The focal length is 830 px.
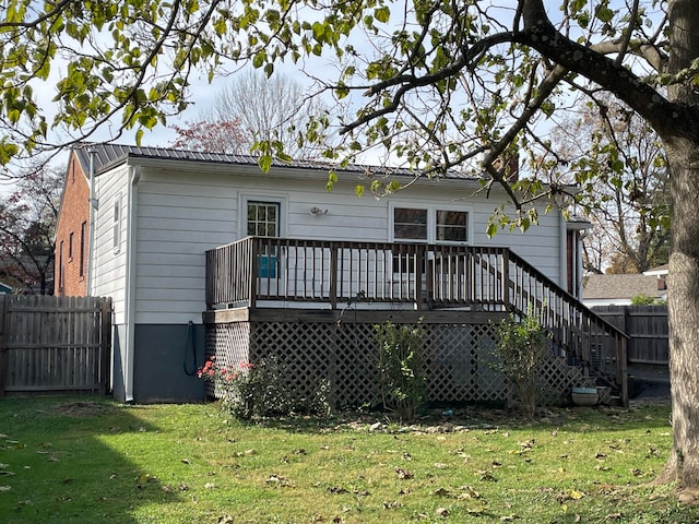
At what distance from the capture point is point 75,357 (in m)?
15.5

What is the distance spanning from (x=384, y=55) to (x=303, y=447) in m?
4.30

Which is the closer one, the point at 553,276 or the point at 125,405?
the point at 125,405

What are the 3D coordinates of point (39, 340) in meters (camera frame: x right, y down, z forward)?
(-5.69, 1.43, 15.23)

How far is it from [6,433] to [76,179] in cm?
1199

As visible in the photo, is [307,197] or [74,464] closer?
[74,464]

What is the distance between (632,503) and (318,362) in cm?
671

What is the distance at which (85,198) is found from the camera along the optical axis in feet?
62.8

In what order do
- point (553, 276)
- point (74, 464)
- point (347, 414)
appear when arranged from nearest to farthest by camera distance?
point (74, 464) < point (347, 414) < point (553, 276)

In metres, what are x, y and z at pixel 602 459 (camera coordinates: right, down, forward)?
(2.58, 2.01, 8.45)

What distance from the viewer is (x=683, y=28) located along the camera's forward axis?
6.68m

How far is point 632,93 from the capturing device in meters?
6.54

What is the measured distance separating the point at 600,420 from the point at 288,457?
5067mm

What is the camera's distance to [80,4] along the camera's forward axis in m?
5.96

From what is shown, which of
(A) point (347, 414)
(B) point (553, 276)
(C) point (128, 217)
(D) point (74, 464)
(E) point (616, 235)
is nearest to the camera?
(D) point (74, 464)

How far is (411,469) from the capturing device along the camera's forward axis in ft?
25.7

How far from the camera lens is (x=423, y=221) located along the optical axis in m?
15.9

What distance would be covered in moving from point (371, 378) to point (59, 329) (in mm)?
6524

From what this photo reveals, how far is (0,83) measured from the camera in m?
5.29

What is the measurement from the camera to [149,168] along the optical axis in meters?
13.9

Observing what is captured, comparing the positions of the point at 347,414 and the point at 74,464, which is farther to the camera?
the point at 347,414

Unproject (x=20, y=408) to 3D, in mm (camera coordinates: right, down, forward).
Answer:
(-5098, 2274, 12828)

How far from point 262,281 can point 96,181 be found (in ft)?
18.4
